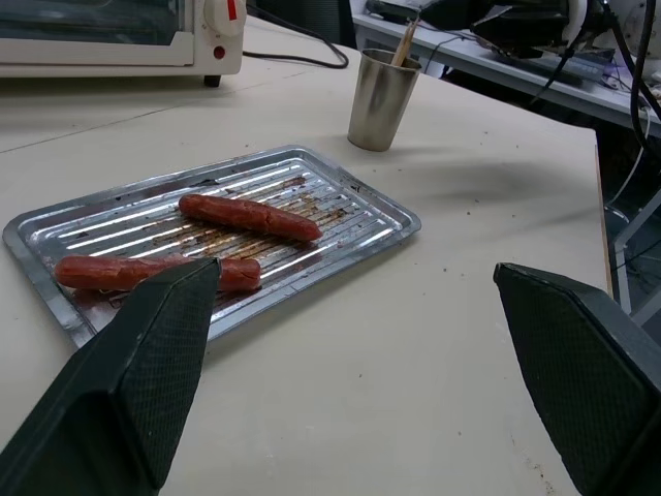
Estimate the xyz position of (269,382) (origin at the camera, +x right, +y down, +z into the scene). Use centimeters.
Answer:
(-2.6, 5.6, 17.9)

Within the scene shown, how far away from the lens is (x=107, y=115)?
351 millimetres

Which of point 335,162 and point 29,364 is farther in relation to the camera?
point 335,162

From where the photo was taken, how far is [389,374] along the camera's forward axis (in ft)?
0.64

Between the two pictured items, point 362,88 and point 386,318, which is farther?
point 362,88

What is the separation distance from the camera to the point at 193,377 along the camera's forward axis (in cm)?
8.7

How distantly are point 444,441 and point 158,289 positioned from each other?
0.15 m

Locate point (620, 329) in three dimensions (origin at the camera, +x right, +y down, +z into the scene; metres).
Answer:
(0.048, 0.012, 0.066)

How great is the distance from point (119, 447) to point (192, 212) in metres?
0.21

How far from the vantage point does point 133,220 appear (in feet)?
0.80

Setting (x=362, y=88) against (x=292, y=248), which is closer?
(x=292, y=248)

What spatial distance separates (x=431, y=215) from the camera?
1.094 feet

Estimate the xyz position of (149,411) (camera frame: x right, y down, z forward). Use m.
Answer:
(-0.029, 0.025, 0.065)

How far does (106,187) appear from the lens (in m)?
0.26

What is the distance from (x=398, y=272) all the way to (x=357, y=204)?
0.08 m

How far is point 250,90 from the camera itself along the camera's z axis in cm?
47.7

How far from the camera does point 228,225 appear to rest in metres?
0.26

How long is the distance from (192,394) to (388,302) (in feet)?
0.54

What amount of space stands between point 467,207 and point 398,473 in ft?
0.84

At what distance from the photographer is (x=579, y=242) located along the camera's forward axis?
13.77 inches

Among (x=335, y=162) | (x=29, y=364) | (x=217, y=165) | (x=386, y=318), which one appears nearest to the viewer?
(x=29, y=364)

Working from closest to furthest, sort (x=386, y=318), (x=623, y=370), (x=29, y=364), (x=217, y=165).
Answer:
(x=623, y=370) → (x=29, y=364) → (x=386, y=318) → (x=217, y=165)

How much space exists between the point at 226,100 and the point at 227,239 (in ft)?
0.81
